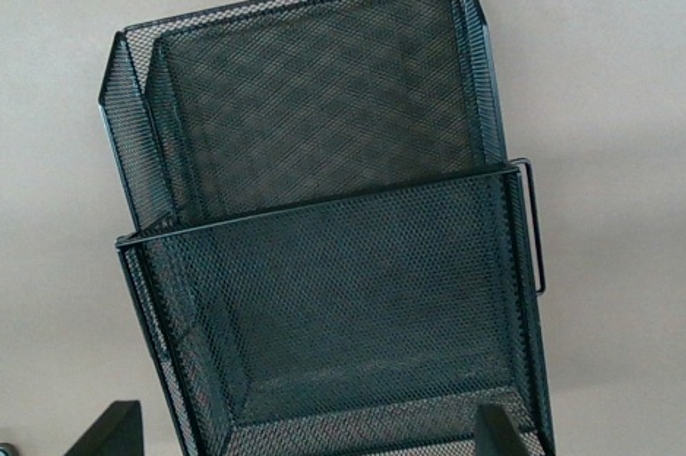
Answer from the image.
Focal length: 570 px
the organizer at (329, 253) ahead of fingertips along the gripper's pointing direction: 33 cm.
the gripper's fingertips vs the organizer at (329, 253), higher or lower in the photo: Lower.
